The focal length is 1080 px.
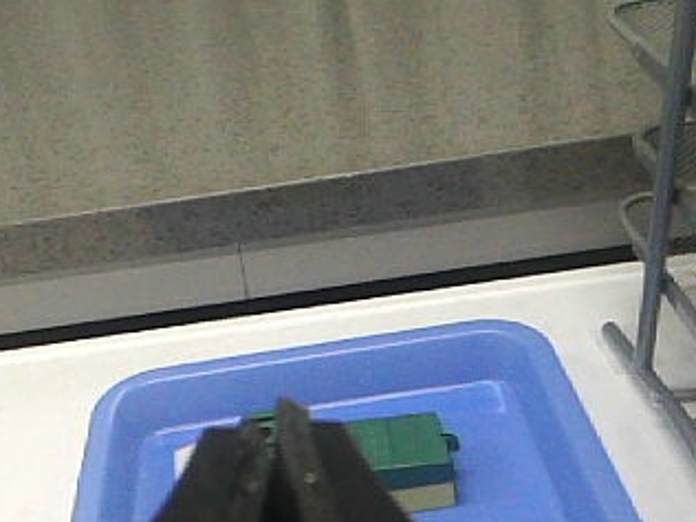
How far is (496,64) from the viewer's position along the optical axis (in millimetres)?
845

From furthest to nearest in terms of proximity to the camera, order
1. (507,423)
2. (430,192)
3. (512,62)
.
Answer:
(512,62), (430,192), (507,423)

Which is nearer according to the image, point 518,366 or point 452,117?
point 518,366

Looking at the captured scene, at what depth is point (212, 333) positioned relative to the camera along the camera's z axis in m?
0.73

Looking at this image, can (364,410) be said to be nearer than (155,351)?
Yes

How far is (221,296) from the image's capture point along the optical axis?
74.4 cm

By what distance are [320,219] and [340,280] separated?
2.11 inches

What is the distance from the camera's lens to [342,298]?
0.75 meters

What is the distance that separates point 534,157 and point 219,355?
0.24m

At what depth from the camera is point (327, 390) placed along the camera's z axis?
2.078 ft

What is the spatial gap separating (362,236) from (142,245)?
0.15 m

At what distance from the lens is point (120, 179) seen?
73.7 cm

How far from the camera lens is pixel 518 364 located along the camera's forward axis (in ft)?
2.03

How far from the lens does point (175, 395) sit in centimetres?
62.7

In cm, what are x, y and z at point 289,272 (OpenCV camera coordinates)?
(-4.0, 0.8, 73.9)

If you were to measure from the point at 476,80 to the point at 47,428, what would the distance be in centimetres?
40.5

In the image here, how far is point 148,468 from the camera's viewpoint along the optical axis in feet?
1.98

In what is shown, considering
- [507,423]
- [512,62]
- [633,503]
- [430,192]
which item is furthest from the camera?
[512,62]

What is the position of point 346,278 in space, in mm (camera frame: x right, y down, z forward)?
(-1, 12, 746)

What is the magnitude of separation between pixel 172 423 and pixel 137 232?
143 mm

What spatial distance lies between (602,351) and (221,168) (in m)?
0.28

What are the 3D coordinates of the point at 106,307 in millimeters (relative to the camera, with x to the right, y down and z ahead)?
(-167, 32, 740)

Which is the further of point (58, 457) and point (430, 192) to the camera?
point (430, 192)
